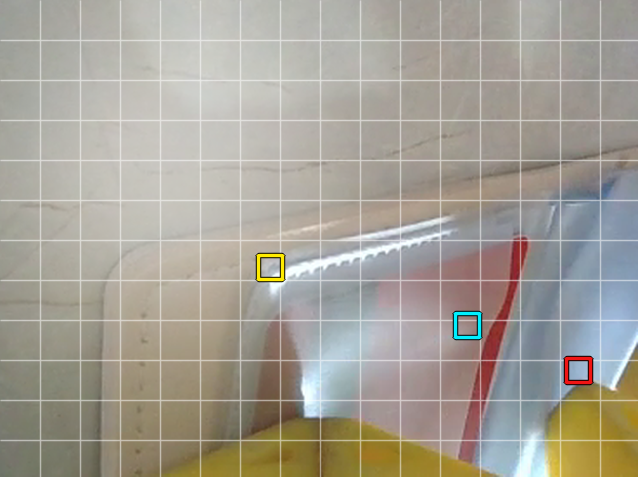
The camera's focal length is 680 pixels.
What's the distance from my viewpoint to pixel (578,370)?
Approximately 138 millimetres.

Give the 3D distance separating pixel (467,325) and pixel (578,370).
Approximately 37 millimetres.

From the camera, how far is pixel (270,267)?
Approximately 81 millimetres.

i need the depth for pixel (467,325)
Approximately 116 millimetres.

